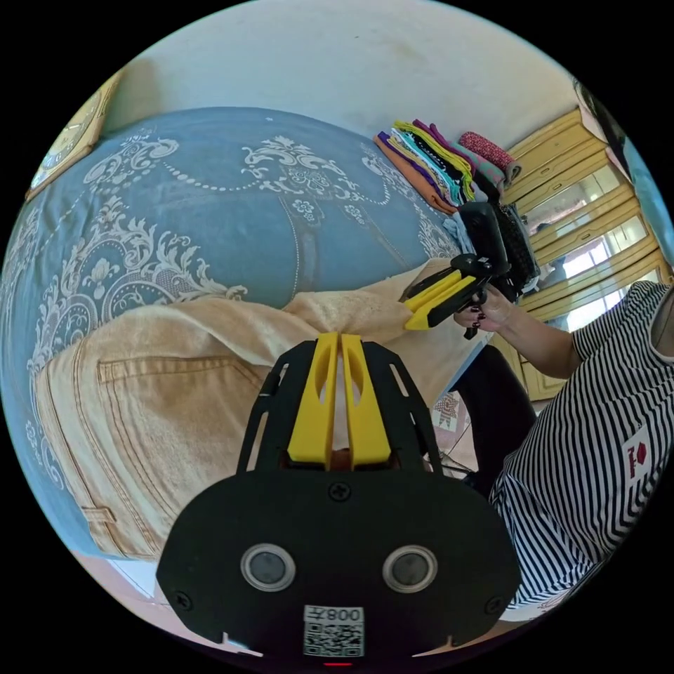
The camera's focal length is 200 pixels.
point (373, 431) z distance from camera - 70 mm
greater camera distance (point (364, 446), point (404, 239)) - point (404, 239)
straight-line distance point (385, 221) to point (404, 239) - 81 mm
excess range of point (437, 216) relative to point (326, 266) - 434 mm
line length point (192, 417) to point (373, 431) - 227 mm
